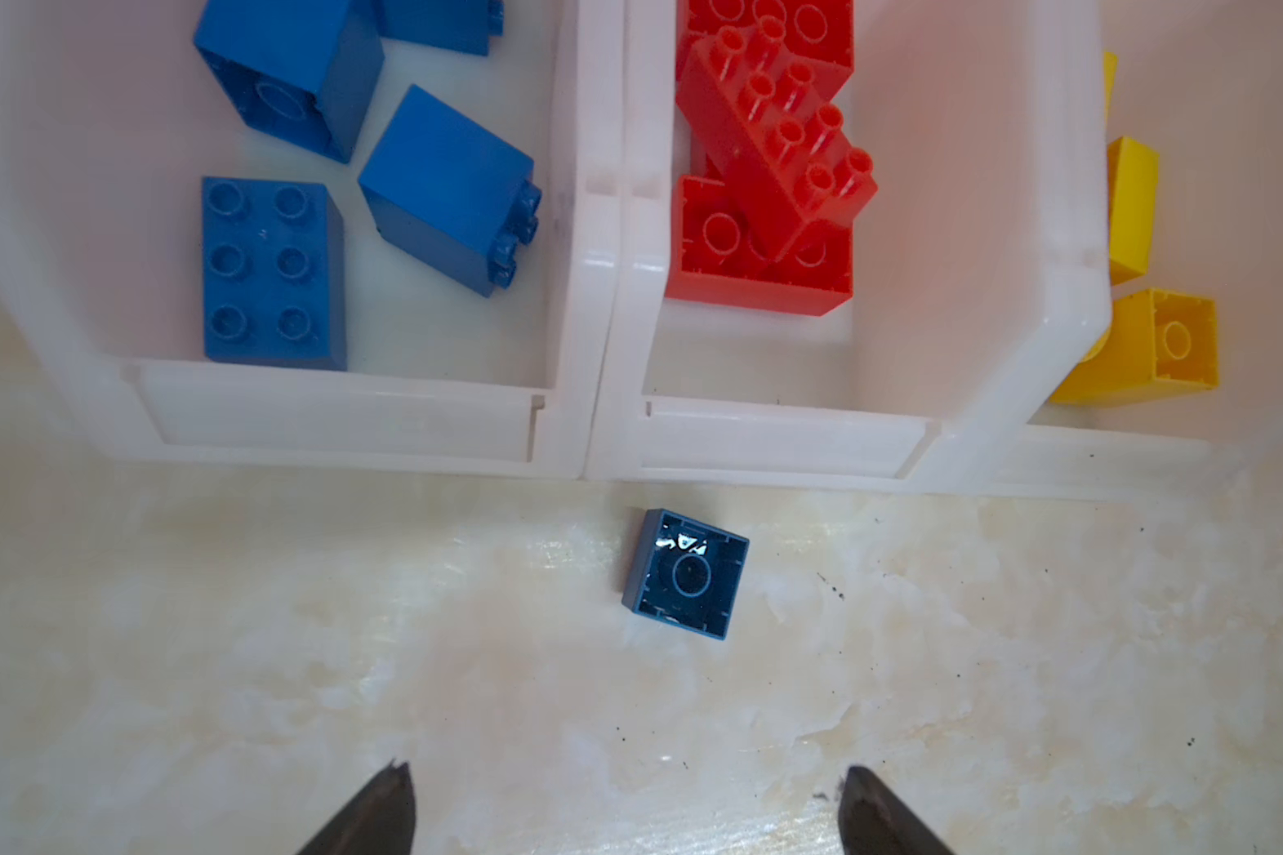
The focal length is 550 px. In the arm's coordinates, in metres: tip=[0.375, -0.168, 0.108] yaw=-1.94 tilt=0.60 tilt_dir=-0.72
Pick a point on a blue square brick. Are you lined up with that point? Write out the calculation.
Blue square brick: pixel (460, 32)
Spot straight below the gripper: (565, 668)
Error right in the picture ~ -0.039 m
Error up in the picture ~ 0.194 m
Picture right, in the arm's axes = (cos(yaw), sin(yaw)) = (cos(-1.94), sin(-1.94)) = (-0.361, -0.933)
Picture up, in the arm's axes = (-sin(yaw), cos(yaw)) = (0.933, -0.361)
Move = error right * picture right + error up * picture up = -0.039 * (-0.361, -0.933) + 0.194 * (0.933, -0.361) = (0.195, -0.034) m
New position = tip + move = (0.375, -0.168) + (0.195, -0.034) = (0.570, -0.202) m
Distance to move = sqrt(0.195**2 + (-0.034)**2) = 0.198 m
Lined up (within 0.02 m)? 0.198 >= 0.02, so no
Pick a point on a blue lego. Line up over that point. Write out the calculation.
Blue lego: pixel (683, 576)
Spot straight below the gripper: (565, 668)
Error right in the picture ~ 0.035 m
Error up in the picture ~ 0.030 m
Picture right, in the arm's axes = (cos(yaw), sin(yaw)) = (cos(-1.94), sin(-1.94)) = (-0.361, -0.933)
Picture up, in the arm's axes = (-sin(yaw), cos(yaw)) = (0.933, -0.361)
Move = error right * picture right + error up * picture up = 0.035 * (-0.361, -0.933) + 0.030 * (0.933, -0.361) = (0.015, -0.043) m
New position = tip + move = (0.375, -0.168) + (0.015, -0.043) = (0.390, -0.211) m
Distance to move = sqrt(0.015**2 + (-0.043)**2) = 0.046 m
Lined up to begin with (within 0.02 m)? 0.046 >= 0.02, so no
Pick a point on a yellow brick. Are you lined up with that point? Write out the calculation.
Yellow brick: pixel (1156, 358)
Spot straight below the gripper: (565, 668)
Error right in the picture ~ 0.210 m
Error up in the picture ~ 0.101 m
Picture right, in the arm's axes = (cos(yaw), sin(yaw)) = (cos(-1.94), sin(-1.94)) = (-0.361, -0.933)
Picture up, in the arm's axes = (-sin(yaw), cos(yaw)) = (0.933, -0.361)
Move = error right * picture right + error up * picture up = 0.210 * (-0.361, -0.933) + 0.101 * (0.933, -0.361) = (0.018, -0.232) m
New position = tip + move = (0.375, -0.168) + (0.018, -0.232) = (0.393, -0.400) m
Distance to move = sqrt(0.018**2 + (-0.232)**2) = 0.233 m
Lined up (within 0.02 m)? 0.233 >= 0.02, so no
